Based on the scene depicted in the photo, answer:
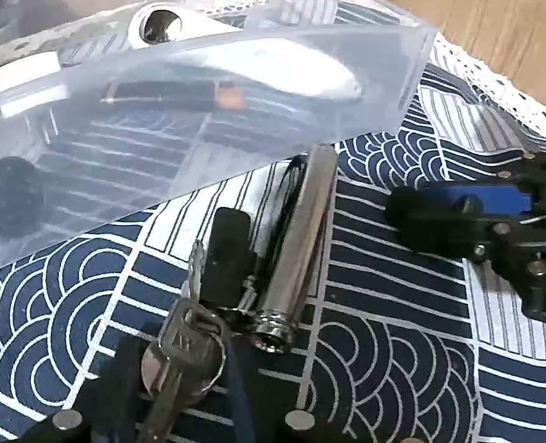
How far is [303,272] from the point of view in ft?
0.46

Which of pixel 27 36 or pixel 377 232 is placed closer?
pixel 377 232

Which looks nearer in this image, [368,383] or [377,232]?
[368,383]

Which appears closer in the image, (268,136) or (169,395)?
(169,395)

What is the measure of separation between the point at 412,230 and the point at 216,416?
4.48 inches

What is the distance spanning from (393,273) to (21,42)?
0.894 ft

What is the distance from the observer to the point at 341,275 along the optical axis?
15.6cm

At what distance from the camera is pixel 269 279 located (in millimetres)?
137

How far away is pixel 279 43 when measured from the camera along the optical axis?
0.432 ft

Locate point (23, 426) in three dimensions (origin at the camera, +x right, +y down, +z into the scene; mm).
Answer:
(-78, 67, 90)

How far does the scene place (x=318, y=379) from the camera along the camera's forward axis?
0.12 metres

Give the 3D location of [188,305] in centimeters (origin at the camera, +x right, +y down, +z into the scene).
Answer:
(-2.8, 2.8, 12.4)

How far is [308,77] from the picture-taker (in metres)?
0.16

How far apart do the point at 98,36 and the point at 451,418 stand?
32.2cm

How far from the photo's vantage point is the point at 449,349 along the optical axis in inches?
5.52

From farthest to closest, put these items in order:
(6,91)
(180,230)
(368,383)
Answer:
(180,230), (368,383), (6,91)

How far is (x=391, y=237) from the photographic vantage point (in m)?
0.17

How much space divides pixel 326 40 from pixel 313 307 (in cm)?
10.7

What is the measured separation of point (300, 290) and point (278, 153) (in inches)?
3.00

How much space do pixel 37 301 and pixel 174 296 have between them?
0.172ft

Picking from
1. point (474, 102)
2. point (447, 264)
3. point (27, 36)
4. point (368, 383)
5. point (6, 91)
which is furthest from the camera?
point (474, 102)

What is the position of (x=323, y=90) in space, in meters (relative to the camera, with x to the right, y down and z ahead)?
(0.025, -0.060, 0.169)

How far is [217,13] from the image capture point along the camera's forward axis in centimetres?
29.6
